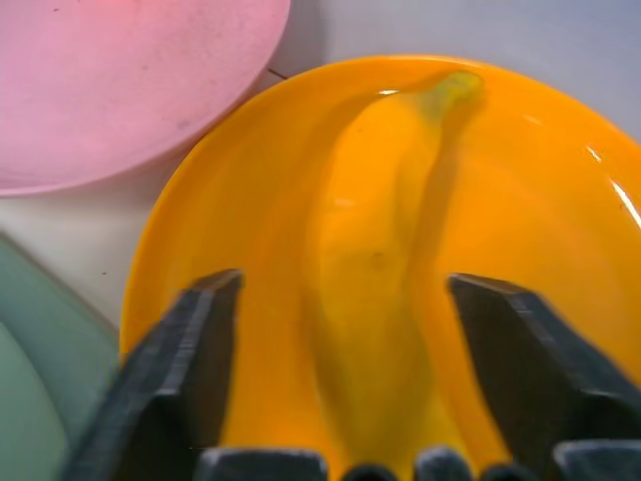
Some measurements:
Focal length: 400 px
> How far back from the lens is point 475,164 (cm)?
It's about 17.2cm away.
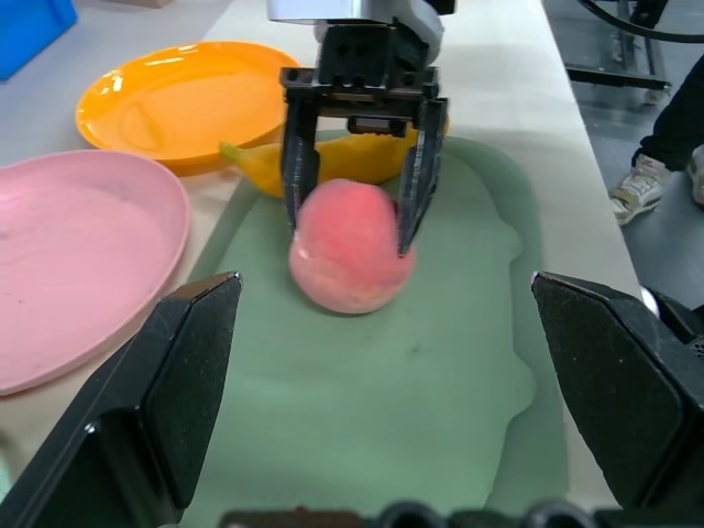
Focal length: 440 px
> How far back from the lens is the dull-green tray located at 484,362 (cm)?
It's about 21.5cm away.
